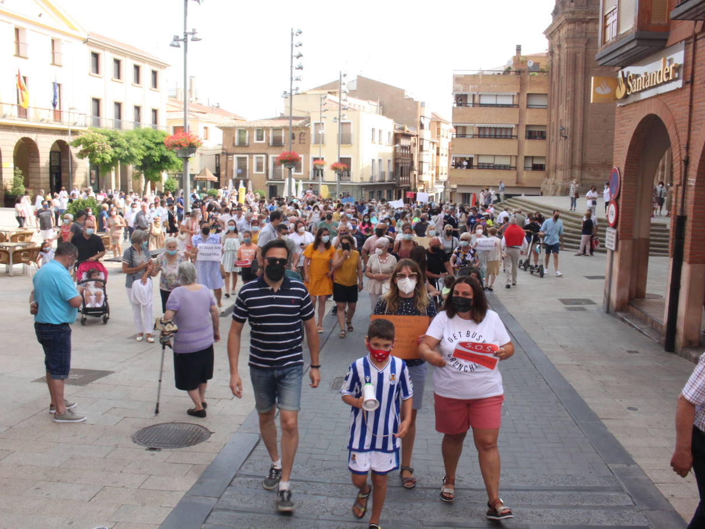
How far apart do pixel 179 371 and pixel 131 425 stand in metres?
0.69

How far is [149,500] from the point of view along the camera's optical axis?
17.3 feet

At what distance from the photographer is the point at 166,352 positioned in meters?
9.79

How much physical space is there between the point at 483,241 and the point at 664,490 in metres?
10.4

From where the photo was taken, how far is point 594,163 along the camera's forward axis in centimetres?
4176

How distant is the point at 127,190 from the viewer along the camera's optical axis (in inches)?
1999

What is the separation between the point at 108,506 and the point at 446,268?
7.42 meters

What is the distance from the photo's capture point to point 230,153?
6555 centimetres

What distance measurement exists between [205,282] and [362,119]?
5349 centimetres

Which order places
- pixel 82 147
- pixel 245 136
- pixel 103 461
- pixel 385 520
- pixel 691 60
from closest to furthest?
pixel 385 520 < pixel 103 461 < pixel 691 60 < pixel 82 147 < pixel 245 136

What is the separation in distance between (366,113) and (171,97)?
26.9 meters

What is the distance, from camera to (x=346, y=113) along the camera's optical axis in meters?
63.2

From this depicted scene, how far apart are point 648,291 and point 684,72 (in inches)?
254

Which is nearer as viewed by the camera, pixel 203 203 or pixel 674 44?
pixel 674 44

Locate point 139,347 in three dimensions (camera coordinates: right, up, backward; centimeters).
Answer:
(-311, -121, -1013)

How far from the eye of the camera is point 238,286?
16479mm

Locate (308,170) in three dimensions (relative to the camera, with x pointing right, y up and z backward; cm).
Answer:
(-415, 888, -6544)

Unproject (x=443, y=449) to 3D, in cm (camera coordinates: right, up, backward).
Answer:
(71, -145, -540)

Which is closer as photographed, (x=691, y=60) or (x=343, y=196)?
(x=691, y=60)

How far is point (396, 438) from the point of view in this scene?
4.86m

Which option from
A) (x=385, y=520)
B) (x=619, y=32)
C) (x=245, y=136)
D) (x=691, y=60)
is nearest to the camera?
(x=385, y=520)

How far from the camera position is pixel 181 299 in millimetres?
6924

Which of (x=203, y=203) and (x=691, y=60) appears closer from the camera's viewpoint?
(x=691, y=60)
